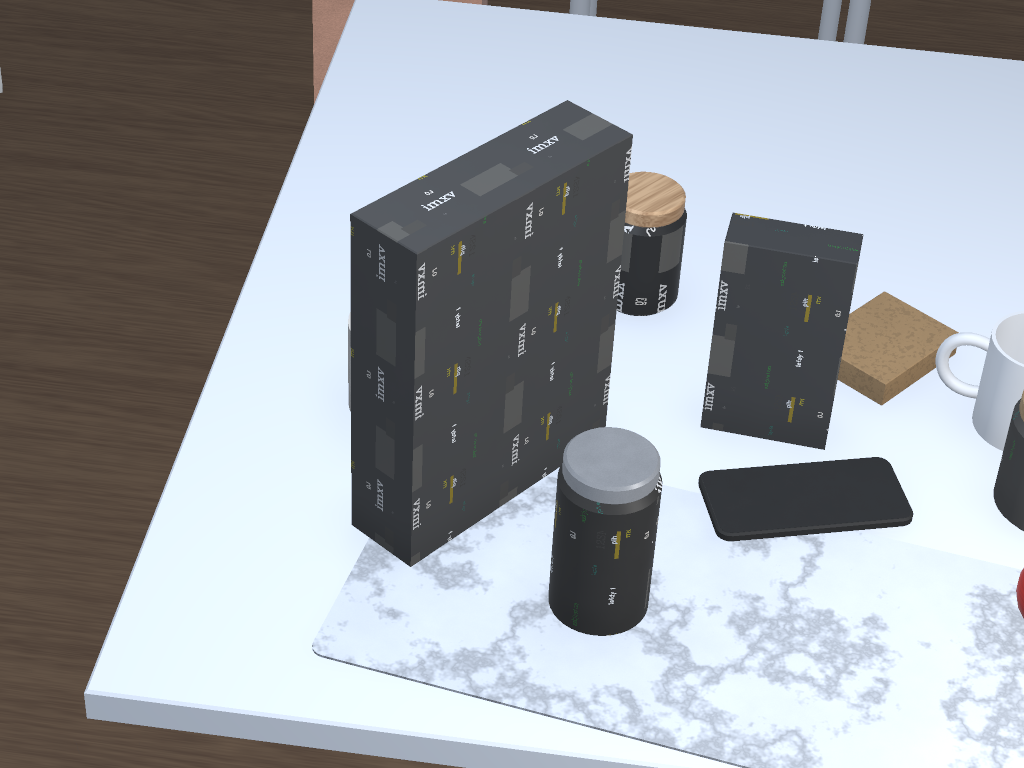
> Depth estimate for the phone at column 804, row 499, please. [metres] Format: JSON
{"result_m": 1.56}
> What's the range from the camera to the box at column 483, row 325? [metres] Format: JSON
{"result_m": 1.42}
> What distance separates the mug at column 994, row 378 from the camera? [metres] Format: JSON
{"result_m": 1.60}
